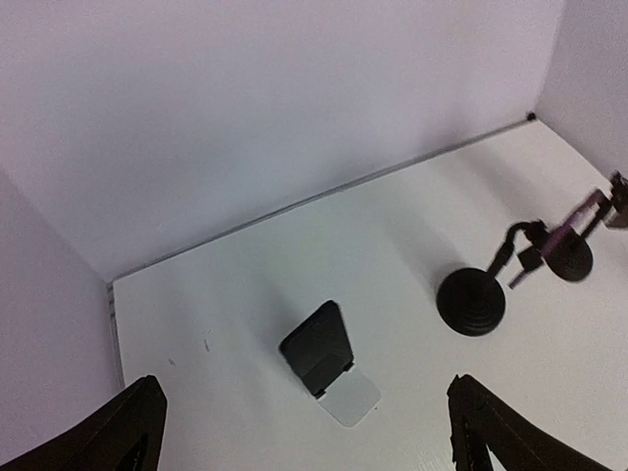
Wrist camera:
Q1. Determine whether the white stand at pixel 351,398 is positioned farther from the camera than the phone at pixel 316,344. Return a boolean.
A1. True

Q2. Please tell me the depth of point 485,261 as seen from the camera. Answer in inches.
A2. 20 inches

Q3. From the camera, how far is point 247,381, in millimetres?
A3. 434 millimetres

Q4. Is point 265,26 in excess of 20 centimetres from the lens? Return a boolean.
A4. True

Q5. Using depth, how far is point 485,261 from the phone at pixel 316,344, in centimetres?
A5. 35 centimetres

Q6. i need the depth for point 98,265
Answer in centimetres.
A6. 54 centimetres

